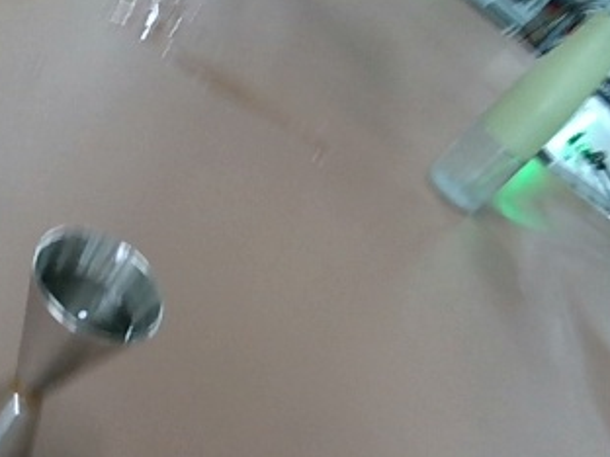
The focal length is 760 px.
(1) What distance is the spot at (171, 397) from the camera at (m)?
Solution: Estimated at 0.395 meters.
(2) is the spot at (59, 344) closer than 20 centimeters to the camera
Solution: Nope.
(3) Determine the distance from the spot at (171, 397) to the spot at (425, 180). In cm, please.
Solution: They're about 53.3 centimeters apart.
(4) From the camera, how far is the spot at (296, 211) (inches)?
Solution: The spot at (296, 211) sits about 24.8 inches away.
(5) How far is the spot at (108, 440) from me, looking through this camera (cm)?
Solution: Looks like 34.9 centimeters.
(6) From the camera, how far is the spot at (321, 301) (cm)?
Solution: Estimated at 55.8 centimeters.
